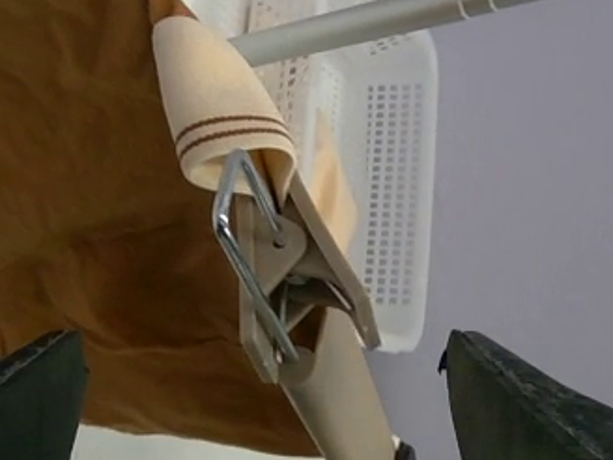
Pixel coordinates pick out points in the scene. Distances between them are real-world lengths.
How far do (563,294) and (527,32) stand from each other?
1.035 ft

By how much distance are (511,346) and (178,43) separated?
2.448 feet

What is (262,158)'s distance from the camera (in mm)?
154

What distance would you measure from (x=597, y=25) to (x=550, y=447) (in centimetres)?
85.0

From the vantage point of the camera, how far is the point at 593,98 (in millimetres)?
833

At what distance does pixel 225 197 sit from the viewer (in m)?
0.145

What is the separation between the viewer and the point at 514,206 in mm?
858

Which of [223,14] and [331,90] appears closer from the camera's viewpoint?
[223,14]

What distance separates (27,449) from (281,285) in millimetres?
64

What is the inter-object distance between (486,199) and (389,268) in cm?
17.3

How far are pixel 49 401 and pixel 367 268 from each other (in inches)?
26.66

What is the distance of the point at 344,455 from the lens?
19.8 cm

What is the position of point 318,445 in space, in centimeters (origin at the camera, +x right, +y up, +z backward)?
(0.3, -5.7, -19.0)

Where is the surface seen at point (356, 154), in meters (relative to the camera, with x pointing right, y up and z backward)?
(0.055, 0.085, -0.832)

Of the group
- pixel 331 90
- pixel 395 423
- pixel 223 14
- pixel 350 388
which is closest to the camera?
pixel 350 388

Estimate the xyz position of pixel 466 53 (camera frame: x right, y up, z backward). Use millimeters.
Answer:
(198, 219, -923)

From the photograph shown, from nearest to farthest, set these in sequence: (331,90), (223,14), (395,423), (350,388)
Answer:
(350,388) < (223,14) < (331,90) < (395,423)

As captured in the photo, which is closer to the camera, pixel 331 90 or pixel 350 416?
pixel 350 416

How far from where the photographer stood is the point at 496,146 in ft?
2.895

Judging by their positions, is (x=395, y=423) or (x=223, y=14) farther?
(x=395, y=423)

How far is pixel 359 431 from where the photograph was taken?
0.207 m

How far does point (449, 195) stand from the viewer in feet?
2.961

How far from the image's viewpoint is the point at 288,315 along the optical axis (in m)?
0.164
